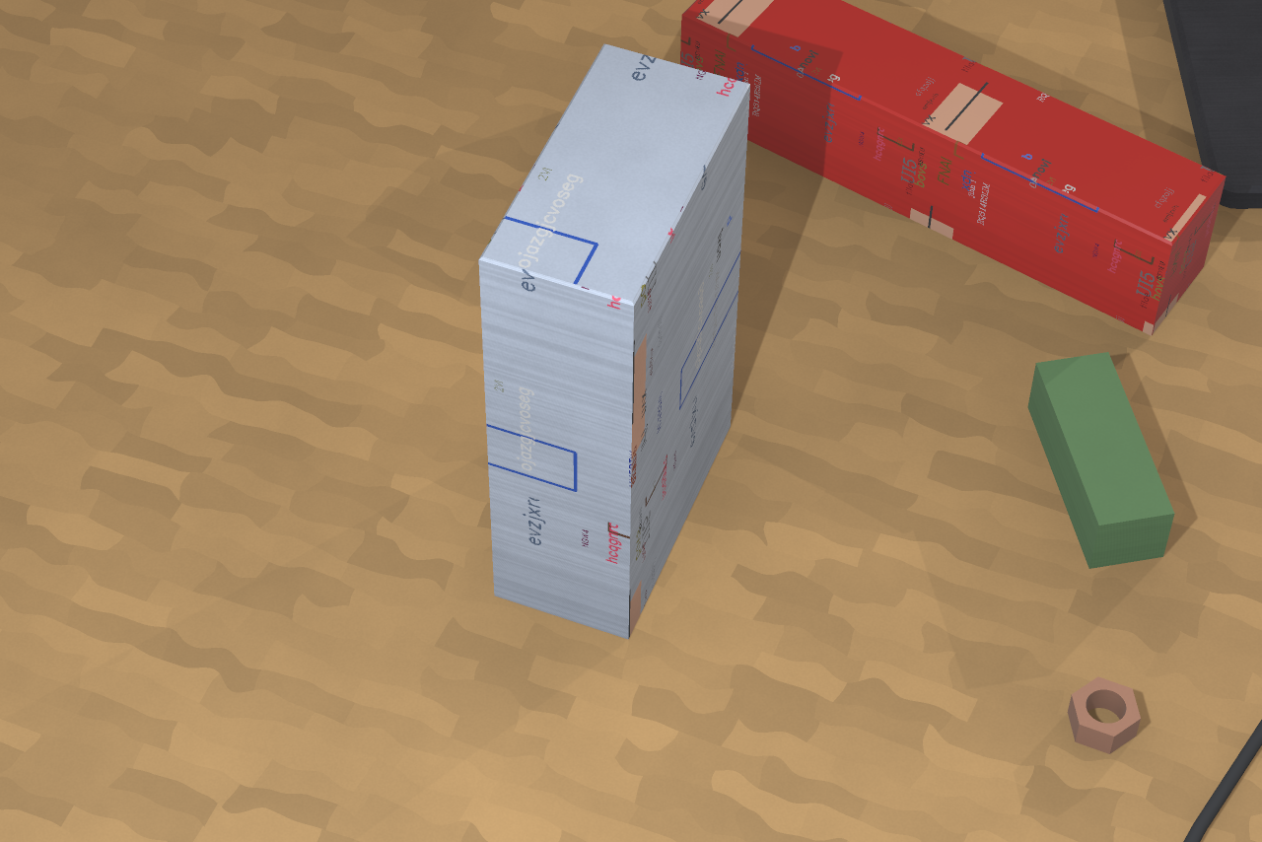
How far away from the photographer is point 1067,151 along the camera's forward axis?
968mm

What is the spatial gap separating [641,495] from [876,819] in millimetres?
121

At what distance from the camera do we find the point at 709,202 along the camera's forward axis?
2.695 ft

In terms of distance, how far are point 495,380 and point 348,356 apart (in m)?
0.160

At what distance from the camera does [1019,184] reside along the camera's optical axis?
96.6cm

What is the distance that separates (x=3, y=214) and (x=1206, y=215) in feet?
1.390

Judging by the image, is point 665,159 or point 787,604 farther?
point 787,604

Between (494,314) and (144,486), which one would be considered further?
(144,486)

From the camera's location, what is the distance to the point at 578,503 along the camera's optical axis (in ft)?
2.785

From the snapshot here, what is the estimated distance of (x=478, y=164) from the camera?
1.028m

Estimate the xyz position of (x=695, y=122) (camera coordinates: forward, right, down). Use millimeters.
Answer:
(815, 19, -86)

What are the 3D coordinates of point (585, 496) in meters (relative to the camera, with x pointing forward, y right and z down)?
(0.845, -0.014, 0.023)

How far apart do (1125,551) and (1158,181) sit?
5.29 inches

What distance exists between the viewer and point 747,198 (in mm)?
1018

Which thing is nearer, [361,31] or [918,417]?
[918,417]

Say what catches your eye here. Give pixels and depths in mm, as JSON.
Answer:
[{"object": "nut", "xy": [1107, 700], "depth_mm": 876}, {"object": "block", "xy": [1099, 460], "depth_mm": 913}]

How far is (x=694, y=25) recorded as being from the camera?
1011mm

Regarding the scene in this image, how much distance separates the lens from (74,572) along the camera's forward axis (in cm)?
90.9
